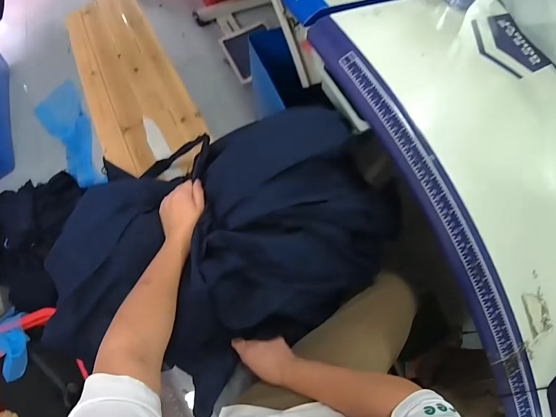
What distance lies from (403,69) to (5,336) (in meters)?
1.135

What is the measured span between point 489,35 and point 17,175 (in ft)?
5.360

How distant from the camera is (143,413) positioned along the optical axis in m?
0.254

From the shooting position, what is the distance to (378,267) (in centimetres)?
56.5

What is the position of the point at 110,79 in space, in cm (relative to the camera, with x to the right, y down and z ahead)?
(-42.1, -33.0, 74.1)

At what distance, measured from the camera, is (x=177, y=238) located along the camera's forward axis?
47.2 cm

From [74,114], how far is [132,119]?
2.394 feet

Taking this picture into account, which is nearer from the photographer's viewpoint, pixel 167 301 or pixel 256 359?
pixel 167 301

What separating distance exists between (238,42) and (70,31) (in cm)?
71.1

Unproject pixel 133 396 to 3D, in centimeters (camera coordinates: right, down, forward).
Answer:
(-13.1, 17.9, 26.1)

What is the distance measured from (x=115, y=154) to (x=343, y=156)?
0.498 meters

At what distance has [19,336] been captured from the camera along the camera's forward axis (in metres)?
0.668

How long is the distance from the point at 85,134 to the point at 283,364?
3.917 ft

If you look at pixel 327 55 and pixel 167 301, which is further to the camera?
pixel 327 55

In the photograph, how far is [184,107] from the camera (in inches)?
28.43

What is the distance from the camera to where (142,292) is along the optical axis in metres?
0.387

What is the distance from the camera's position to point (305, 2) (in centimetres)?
50.1

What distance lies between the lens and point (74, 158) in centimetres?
116.5

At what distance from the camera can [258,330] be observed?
479 millimetres

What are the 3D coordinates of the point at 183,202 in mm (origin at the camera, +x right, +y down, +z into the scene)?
(-141, -9, 495)
